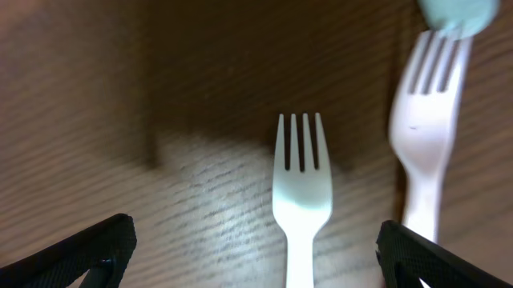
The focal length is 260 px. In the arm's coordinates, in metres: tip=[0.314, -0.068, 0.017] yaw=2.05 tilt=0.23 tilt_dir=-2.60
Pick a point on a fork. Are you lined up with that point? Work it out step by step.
Fork: pixel (426, 102)
Going straight down, the gripper lands at: (255, 203)
Offset right in the picture ~ 0.071 m
Offset up in the picture ~ 0.049 m
Picture right, in the arm's axes = (cos(yaw), sin(yaw)) = (cos(2.05), sin(2.05)) = (-0.461, 0.887)
Picture up, in the arm's axes = (-sin(yaw), cos(yaw)) = (-0.887, -0.461)
Move = offset right * picture right + offset up * picture up = 0.071 * (-0.461, 0.887) + 0.049 * (-0.887, -0.461) = (-0.076, 0.040) m
Goal = tip + move = (0.314, -0.068) + (-0.076, 0.040) = (0.238, -0.028) m
Length of the move = sqrt((-0.076)**2 + 0.040**2) = 0.086 m
Lined up (within 0.02 m)? 0.086 >= 0.02, so no
